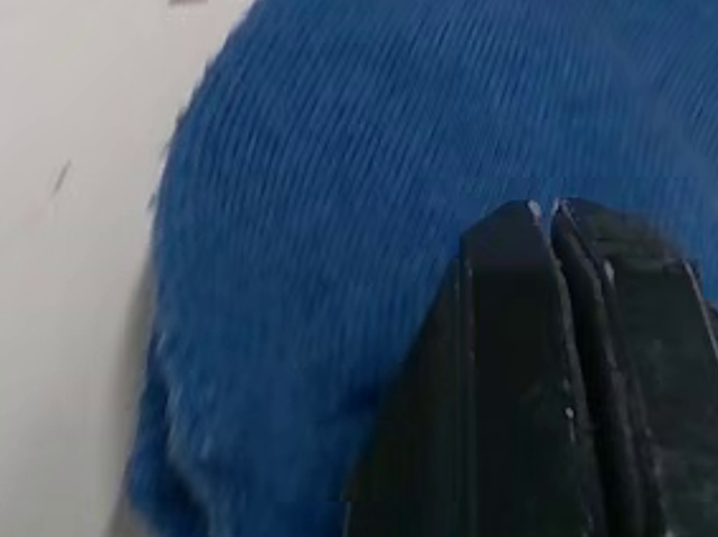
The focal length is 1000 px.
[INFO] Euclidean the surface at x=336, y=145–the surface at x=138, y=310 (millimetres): 33
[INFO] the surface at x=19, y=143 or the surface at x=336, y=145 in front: surface at x=336, y=145
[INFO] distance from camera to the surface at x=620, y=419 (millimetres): 63
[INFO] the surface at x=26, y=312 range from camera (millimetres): 132
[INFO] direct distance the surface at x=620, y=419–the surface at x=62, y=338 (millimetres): 84
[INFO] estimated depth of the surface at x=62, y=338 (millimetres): 129
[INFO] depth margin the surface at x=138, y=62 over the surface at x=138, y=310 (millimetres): 31
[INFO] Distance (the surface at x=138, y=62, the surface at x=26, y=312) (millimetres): 48
